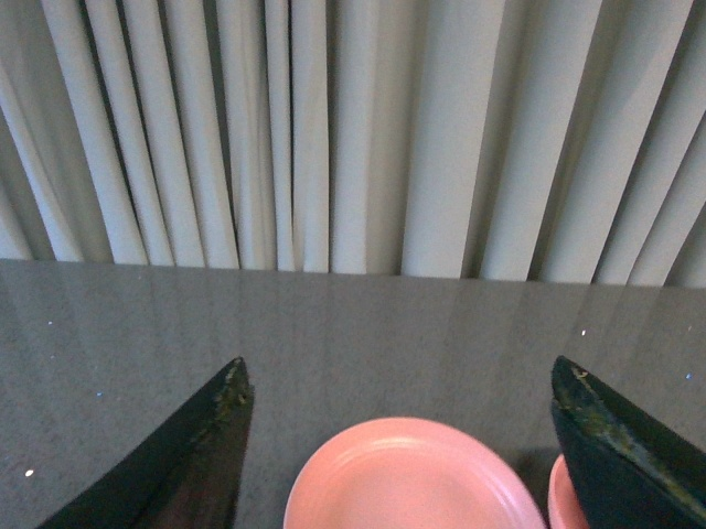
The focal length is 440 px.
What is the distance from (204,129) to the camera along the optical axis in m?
0.576

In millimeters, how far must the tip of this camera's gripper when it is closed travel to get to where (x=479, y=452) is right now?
333

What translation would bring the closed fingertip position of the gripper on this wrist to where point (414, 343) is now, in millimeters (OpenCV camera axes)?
(70, 72, 464)

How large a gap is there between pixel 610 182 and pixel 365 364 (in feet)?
1.395

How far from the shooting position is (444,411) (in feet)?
1.519

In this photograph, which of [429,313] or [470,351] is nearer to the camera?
[470,351]

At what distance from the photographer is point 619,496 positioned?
0.247ft

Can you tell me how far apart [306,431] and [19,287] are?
19.42 inches

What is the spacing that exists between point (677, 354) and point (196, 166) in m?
0.694

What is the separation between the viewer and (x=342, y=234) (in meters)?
0.674

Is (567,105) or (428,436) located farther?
(567,105)

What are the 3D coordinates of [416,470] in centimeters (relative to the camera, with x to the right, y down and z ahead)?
(5.6, 17.6, 38.7)

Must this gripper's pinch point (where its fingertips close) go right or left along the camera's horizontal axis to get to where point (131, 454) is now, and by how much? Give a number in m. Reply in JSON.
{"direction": "left", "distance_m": 0.044}

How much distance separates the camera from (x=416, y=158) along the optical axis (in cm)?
61.8

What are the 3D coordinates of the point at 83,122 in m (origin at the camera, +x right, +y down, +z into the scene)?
(-0.348, -0.191, 0.564)

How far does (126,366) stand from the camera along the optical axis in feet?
1.634

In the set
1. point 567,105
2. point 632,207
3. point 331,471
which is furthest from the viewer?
point 632,207

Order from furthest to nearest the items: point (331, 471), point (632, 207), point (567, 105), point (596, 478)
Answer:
point (632, 207) > point (567, 105) > point (331, 471) > point (596, 478)

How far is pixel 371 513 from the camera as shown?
351 mm

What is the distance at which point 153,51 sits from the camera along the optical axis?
52.0 centimetres

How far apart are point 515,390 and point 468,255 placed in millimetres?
275

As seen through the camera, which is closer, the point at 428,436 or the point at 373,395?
the point at 428,436

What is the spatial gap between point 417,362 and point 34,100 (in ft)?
1.947

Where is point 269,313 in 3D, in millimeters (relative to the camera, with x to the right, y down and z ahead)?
(-114, 59, 606)

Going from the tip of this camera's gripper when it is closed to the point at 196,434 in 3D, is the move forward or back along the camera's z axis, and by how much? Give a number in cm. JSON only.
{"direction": "back", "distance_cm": 2.9}

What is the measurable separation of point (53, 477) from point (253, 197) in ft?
1.305

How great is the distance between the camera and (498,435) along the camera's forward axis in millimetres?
437
